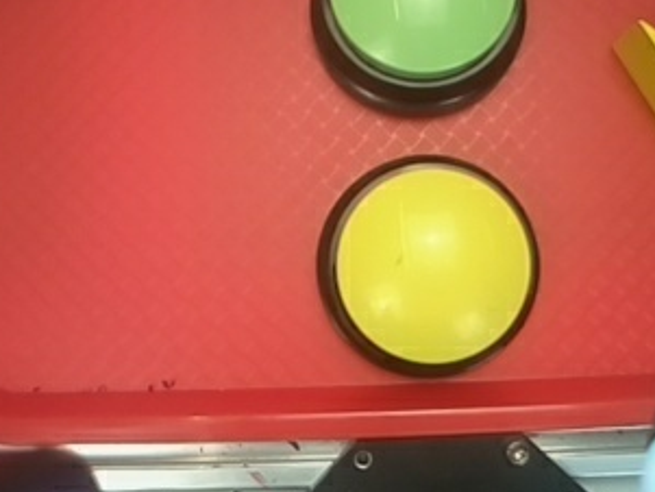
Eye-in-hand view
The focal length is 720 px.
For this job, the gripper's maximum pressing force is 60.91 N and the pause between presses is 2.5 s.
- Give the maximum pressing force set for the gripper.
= 60.91 N
- Tell me how far into the scene the yellow button at (429, 262) sits, measured from the camera. (in inches)
= 10.7
- In this picture, how far from the camera is the red tray at (116, 225)? (in inches)
= 12.5
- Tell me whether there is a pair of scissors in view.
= No, there are no scissors.
- Tell me the distance from the viewpoint to the point at (492, 438). (in inches)
= 11.4
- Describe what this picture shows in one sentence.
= A yellow round button and a partly visible green one, both with black rims, sit on a textured red surface, with a yellow object at the right edge and metal and black hardware along the bottom.
- how far is it the red tray at (116, 225) to the point at (155, 303)
(in inches)
= 1.5
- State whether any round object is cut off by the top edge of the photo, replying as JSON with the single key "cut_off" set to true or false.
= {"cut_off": true}
